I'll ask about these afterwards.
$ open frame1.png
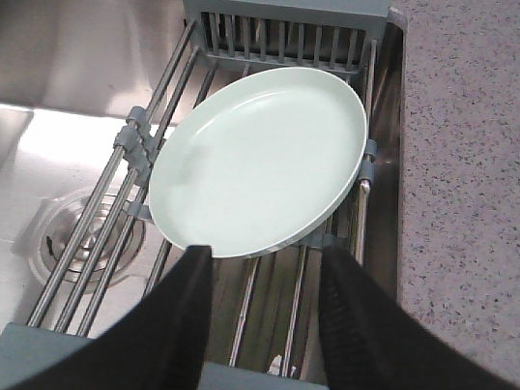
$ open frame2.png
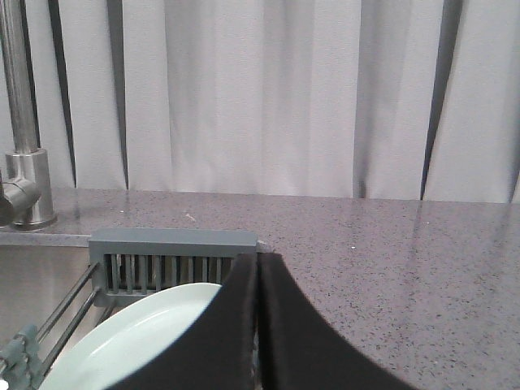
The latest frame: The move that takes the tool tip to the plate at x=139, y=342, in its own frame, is 0.111 m to the left, 0.203 m down and 0.193 m forward.
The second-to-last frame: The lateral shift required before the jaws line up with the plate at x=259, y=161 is 0.006 m to the left.
